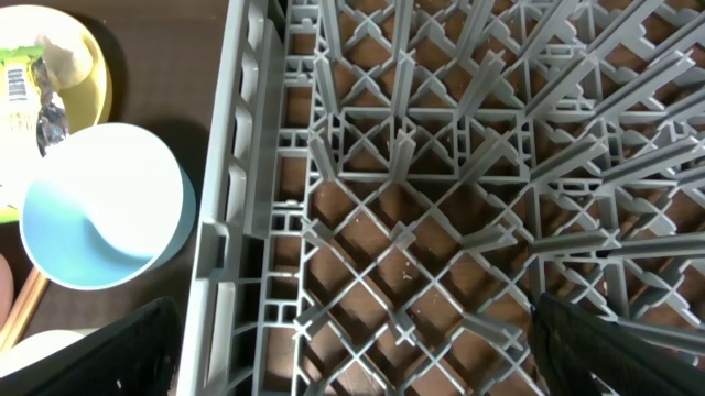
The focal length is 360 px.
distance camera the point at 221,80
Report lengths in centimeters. Depth: 21 cm.
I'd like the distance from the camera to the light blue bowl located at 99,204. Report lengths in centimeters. It's about 29 cm away.
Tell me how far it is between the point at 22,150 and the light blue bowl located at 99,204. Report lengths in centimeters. Best guess: 6 cm.
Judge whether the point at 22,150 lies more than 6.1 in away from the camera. Yep.
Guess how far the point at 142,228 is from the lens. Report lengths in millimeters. I'd say 291 mm.
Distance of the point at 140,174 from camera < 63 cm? Yep.
